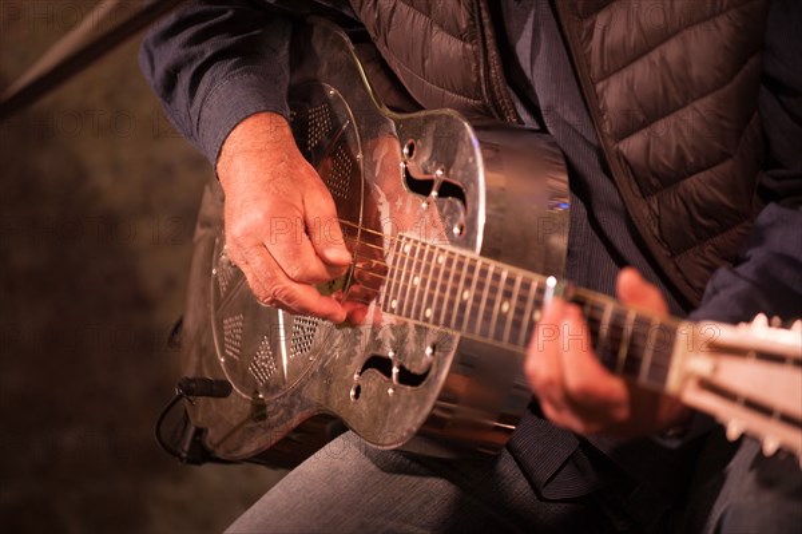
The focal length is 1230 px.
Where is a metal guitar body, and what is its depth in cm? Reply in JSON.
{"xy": [374, 212], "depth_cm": 122.6}
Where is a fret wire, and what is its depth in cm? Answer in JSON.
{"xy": [407, 276], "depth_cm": 114.6}
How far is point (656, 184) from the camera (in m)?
1.121
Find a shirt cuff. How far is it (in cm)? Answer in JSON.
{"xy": [235, 109], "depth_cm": 139.4}
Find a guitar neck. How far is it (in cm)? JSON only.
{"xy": [519, 307], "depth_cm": 100.9}
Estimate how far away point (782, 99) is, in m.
1.056
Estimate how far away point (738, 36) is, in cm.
104.4
